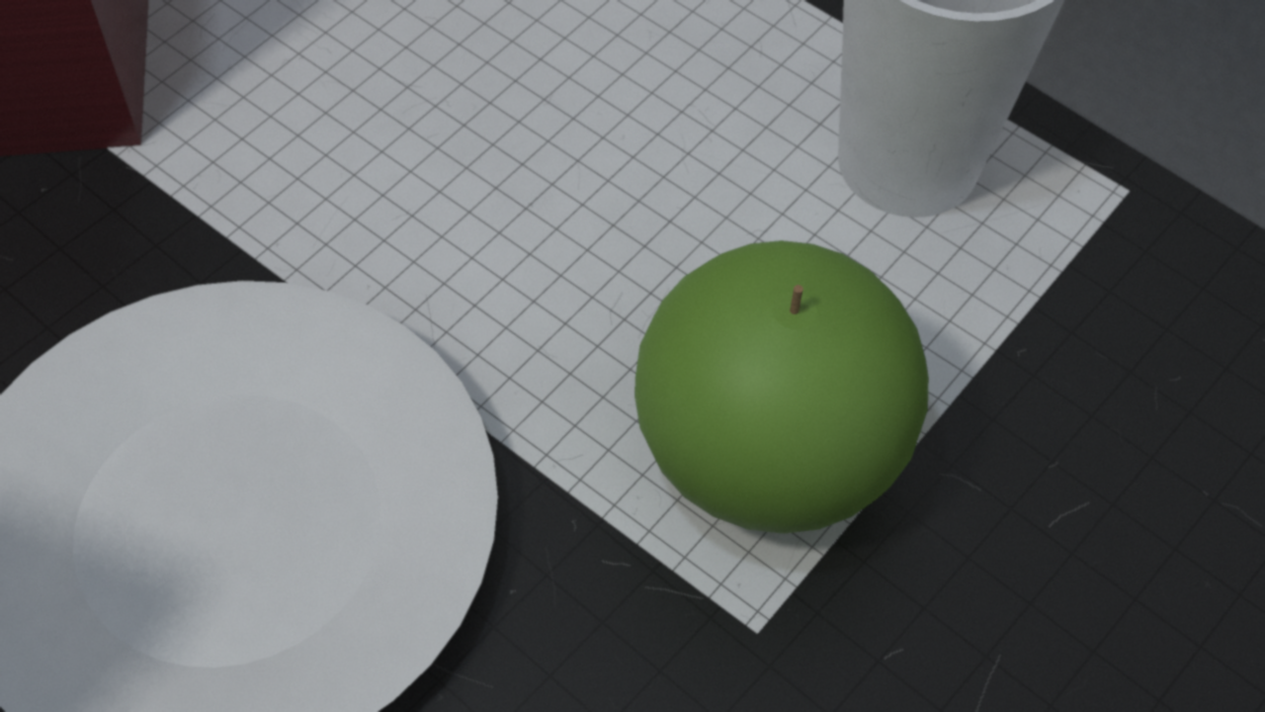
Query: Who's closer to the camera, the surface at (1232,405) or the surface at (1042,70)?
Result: The surface at (1232,405).
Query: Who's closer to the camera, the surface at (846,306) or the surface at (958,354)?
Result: The surface at (846,306).
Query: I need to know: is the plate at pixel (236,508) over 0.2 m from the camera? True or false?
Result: true
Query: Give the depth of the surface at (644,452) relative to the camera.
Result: About 0.513 m.
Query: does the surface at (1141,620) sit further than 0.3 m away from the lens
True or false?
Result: true
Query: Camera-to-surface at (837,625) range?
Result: I'd estimate 0.484 m.
